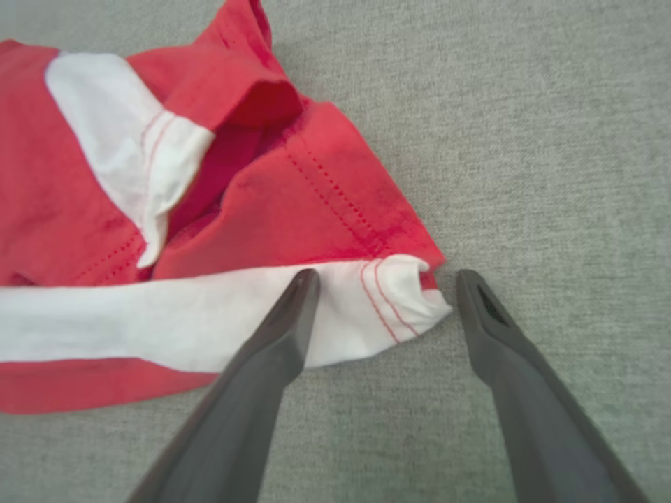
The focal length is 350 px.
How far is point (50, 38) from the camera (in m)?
0.223
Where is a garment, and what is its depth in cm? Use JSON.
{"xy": [31, 175], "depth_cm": 10.0}
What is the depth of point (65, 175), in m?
0.102
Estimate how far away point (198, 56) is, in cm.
10.4
